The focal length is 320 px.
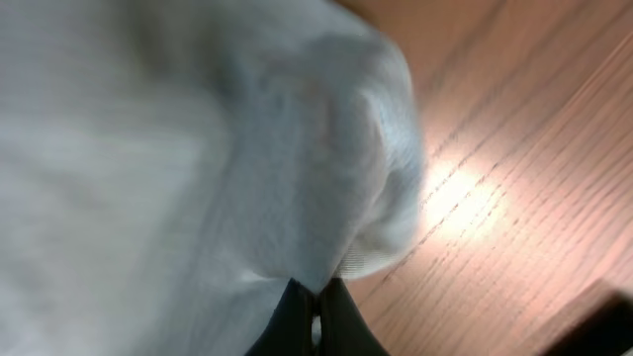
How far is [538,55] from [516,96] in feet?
0.05

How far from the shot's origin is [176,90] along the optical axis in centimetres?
13.4

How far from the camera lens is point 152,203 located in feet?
0.51

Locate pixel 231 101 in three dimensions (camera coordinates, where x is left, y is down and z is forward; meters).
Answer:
(0.034, -0.031, 0.134)

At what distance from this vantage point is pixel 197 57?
128mm

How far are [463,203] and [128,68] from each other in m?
0.16

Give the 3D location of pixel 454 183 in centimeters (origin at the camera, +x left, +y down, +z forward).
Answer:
(-6.6, 0.3, 15.0)

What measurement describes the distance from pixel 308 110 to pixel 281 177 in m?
0.03

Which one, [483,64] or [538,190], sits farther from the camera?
[538,190]

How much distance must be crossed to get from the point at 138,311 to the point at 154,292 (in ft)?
0.06

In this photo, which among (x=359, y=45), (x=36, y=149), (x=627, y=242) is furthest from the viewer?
(x=627, y=242)

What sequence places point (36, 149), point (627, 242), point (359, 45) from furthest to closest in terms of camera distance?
point (627, 242) → point (36, 149) → point (359, 45)

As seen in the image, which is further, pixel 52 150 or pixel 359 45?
pixel 52 150

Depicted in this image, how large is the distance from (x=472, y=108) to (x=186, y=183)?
132 millimetres

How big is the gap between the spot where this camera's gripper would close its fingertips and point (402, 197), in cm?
7.3

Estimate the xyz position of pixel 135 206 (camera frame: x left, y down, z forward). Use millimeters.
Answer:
(88, 14, 156)

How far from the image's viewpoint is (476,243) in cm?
16.3

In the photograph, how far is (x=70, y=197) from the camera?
0.501 ft

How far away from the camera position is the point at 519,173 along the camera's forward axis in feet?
0.48

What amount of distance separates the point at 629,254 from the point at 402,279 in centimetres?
11.7

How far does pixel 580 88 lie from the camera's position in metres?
0.13

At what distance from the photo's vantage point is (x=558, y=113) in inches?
5.34

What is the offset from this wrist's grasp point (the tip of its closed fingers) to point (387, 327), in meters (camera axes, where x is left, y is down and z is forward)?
(-0.044, 0.055, 0.095)

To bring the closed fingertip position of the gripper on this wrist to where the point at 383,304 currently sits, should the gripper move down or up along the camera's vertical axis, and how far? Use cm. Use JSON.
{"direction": "down", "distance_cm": 3.8}

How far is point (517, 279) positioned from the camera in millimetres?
173

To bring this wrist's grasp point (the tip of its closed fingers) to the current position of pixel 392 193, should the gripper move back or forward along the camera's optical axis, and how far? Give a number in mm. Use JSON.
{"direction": "forward", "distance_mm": 53}

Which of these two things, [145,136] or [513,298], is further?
[513,298]
